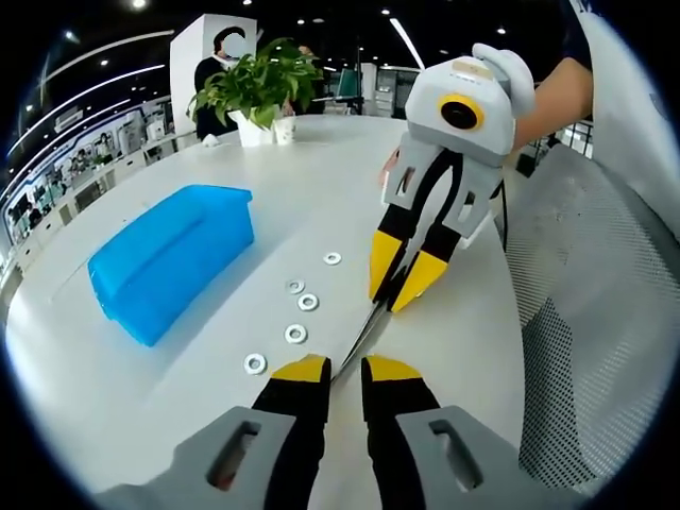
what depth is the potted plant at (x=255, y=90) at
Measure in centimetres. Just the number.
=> 43.4
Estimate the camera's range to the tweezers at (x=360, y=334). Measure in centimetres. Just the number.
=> 14.5
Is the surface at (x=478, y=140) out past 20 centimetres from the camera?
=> No
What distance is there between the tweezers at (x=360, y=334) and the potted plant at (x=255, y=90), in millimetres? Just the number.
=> 615
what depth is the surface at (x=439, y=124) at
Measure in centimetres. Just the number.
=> 11.6
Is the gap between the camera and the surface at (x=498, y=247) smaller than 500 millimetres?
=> Yes
